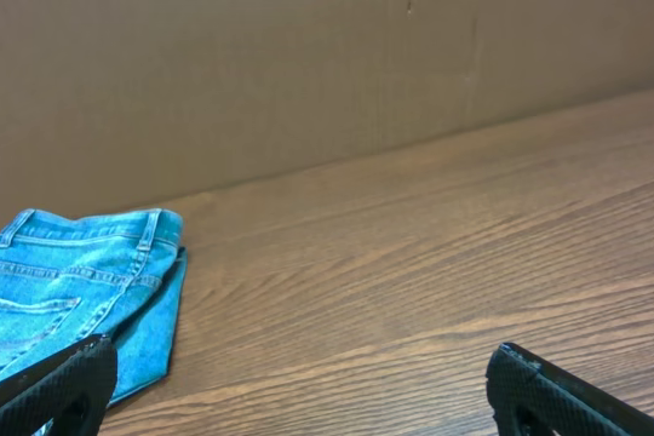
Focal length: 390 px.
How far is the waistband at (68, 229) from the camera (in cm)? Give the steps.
Actual size ≈ 19.4 cm
Edges: (2, 230), (180, 228)
Size in pixels = √((180 - 2)² + (230 - 228)²) = 178 px
Depth = focal length × actual size / size in pixels = 390 × 19.4 / 178 = 42.5 cm
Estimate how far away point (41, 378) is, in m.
0.070
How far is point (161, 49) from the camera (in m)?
0.500
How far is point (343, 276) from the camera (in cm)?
38.4
